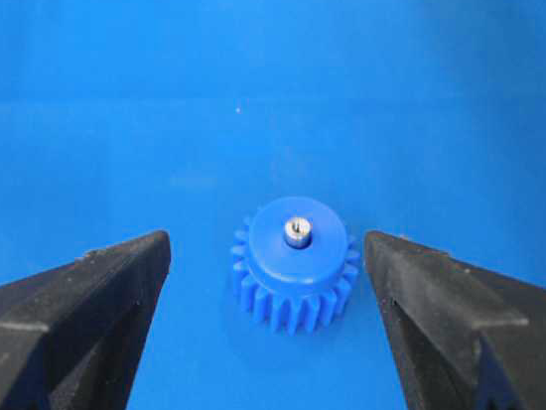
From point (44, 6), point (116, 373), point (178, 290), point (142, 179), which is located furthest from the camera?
point (44, 6)

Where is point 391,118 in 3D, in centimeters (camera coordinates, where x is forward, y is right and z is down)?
(41.8, 7.7, -5.6)

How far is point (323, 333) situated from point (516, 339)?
0.246 m

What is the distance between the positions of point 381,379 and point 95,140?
0.716ft

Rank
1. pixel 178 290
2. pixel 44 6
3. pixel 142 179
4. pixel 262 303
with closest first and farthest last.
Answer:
pixel 262 303 < pixel 178 290 < pixel 142 179 < pixel 44 6

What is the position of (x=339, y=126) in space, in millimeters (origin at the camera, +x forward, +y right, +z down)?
(412, 42, -50)

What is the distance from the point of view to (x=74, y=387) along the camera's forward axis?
119mm

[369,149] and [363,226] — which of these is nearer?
[363,226]

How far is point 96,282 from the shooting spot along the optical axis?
0.365 feet

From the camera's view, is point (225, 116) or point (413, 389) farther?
point (225, 116)

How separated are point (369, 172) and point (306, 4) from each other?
0.521ft

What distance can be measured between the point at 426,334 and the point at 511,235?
27.6cm

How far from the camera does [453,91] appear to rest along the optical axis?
1.428ft

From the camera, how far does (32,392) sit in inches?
3.37

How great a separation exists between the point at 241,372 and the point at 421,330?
0.199m

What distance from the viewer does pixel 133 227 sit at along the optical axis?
35.9cm

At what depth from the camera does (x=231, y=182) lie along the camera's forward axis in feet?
1.251

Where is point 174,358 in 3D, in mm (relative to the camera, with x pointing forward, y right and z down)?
(317, -49, 76)

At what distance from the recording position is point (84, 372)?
0.395 ft

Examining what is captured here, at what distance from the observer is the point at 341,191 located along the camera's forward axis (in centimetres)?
38.3

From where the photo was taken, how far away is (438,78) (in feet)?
1.449

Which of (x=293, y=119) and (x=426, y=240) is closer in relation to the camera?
(x=426, y=240)

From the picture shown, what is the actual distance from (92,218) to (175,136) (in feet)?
0.245
